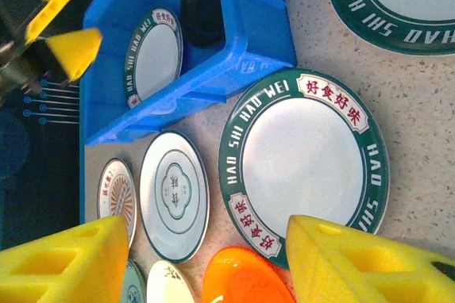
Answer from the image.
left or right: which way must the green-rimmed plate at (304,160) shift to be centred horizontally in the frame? left
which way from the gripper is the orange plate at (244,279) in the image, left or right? right
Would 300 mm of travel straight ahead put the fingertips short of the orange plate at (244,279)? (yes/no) no
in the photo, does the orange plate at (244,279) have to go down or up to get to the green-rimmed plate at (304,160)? up
